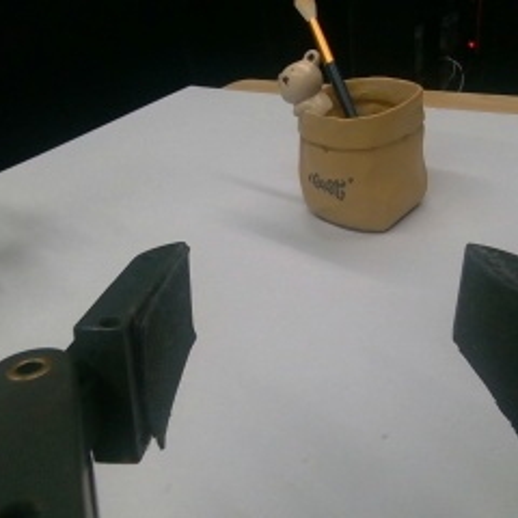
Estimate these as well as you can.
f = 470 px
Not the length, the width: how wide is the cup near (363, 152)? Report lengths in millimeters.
75
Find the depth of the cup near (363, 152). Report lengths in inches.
10.5
